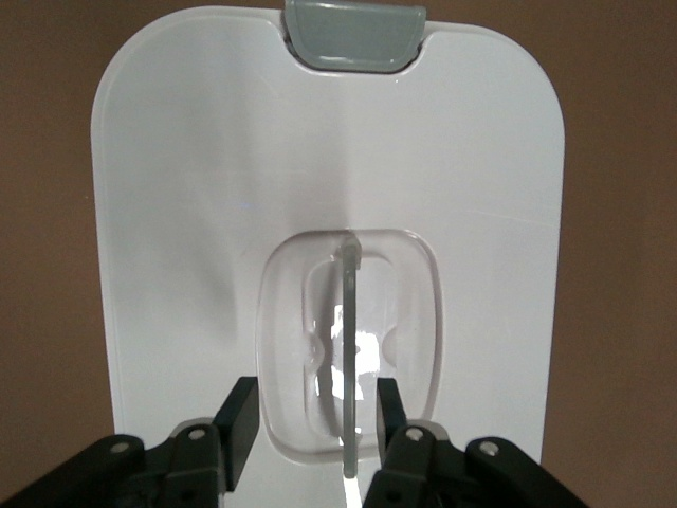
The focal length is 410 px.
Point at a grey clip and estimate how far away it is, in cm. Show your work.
Position in the image: (336, 36)
Edge pixels: (289, 33), (421, 39)
Size in the image = √((421 − 289)² + (39 − 33)²) = 132 px
Physical size ≈ 6.1 cm
Depth = focal length × physical size / size in the image = 410 × 6.1 / 132 = 18.9 cm
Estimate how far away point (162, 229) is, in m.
0.188
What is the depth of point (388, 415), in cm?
13.1
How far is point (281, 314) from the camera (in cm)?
20.5
